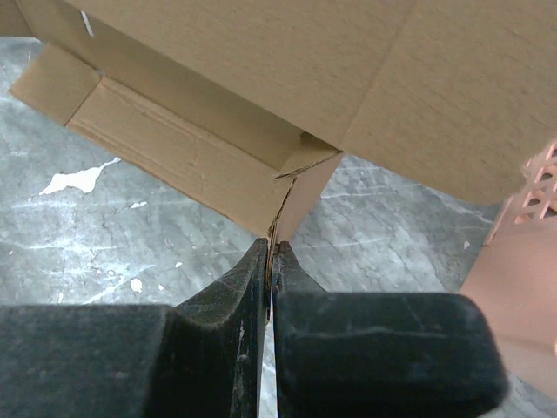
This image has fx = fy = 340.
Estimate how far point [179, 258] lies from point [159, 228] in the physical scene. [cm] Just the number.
2.4

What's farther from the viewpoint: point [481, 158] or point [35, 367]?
point [481, 158]

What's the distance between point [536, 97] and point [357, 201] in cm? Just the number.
15.5

